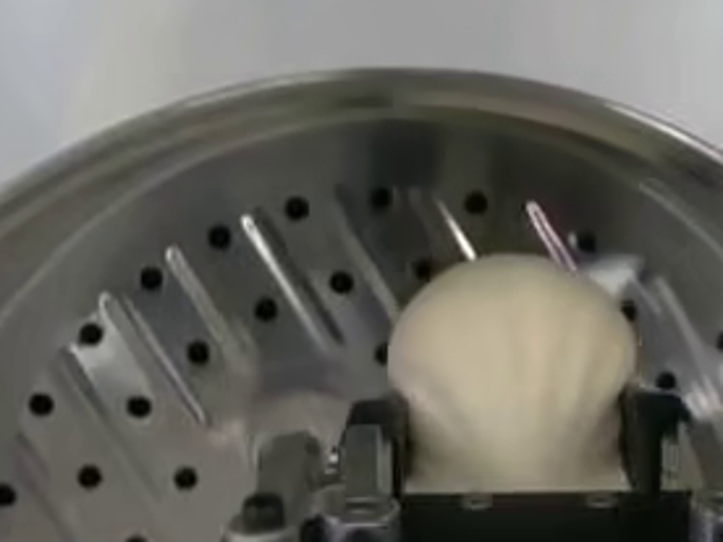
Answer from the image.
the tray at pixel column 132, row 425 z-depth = 10.4 inches
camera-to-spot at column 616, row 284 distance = 10.0 inches
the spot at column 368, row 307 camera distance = 10.1 inches
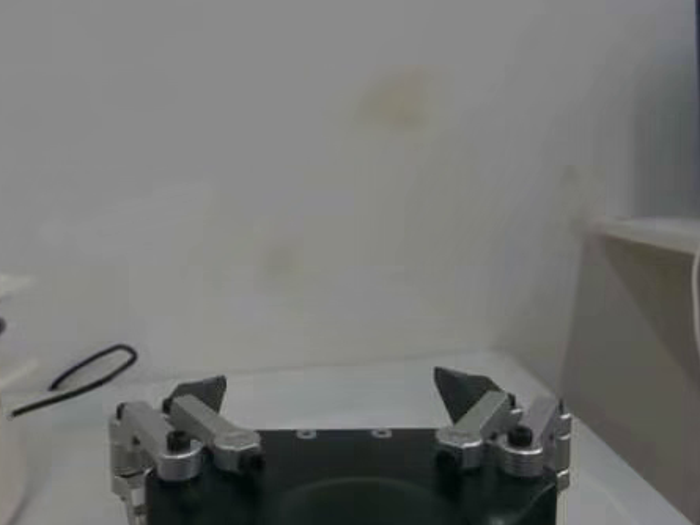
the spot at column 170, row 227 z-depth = 24.7 inches
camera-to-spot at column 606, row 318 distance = 27.6 inches
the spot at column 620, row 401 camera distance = 28.3 inches
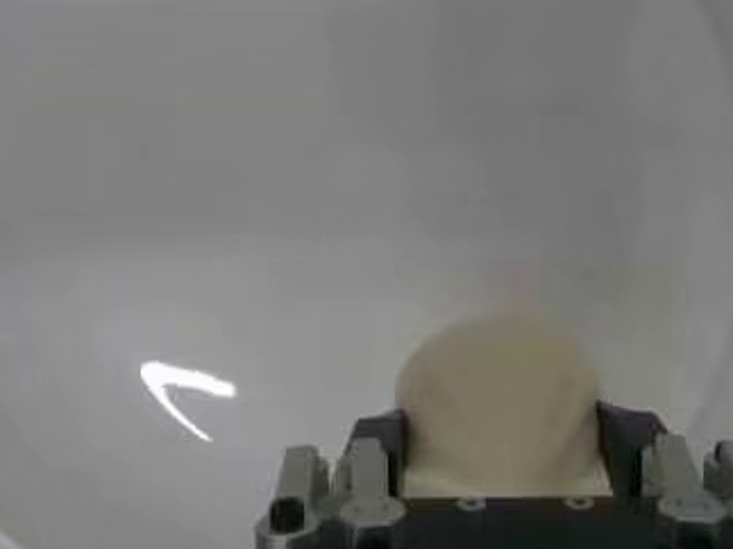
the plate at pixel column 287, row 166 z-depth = 11.2 inches
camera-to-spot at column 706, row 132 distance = 11.0 inches
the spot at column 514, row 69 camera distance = 11.0 inches
